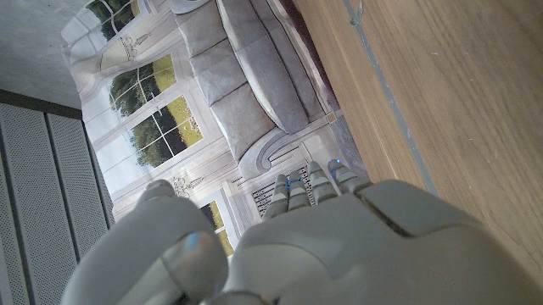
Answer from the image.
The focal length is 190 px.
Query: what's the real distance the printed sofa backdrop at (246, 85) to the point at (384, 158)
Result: 43 centimetres.
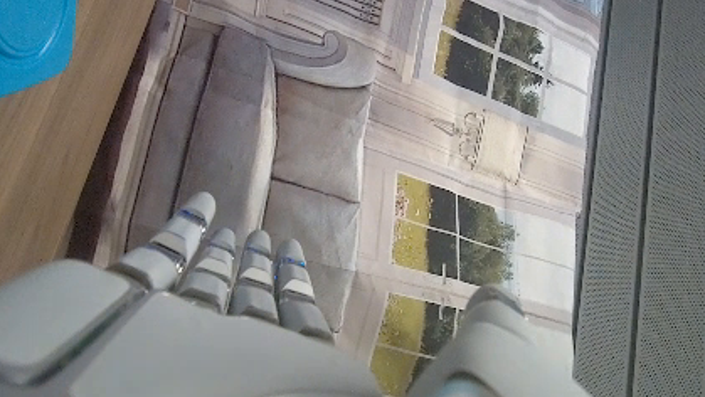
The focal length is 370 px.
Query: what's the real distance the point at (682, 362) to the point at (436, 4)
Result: 109 centimetres.
